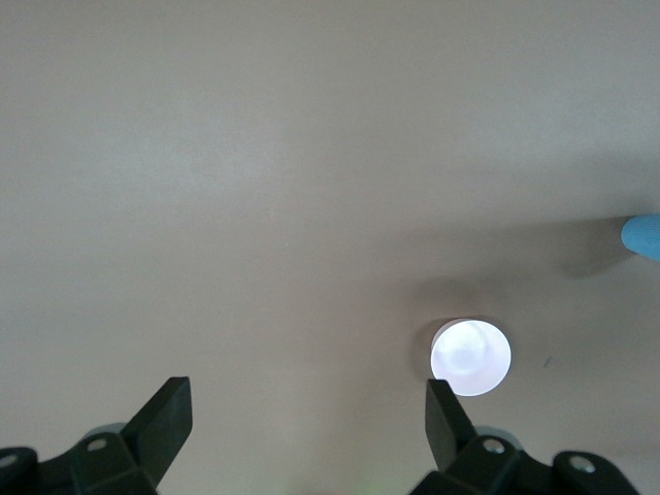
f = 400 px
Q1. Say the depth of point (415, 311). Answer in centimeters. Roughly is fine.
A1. 63 centimeters.

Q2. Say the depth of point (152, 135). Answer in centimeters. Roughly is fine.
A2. 59 centimeters.

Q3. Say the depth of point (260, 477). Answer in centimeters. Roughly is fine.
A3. 67 centimeters.

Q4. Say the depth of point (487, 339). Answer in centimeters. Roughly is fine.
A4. 61 centimeters.

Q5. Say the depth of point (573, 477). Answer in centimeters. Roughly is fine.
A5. 9 centimeters.

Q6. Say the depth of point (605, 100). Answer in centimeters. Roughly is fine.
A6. 57 centimeters.

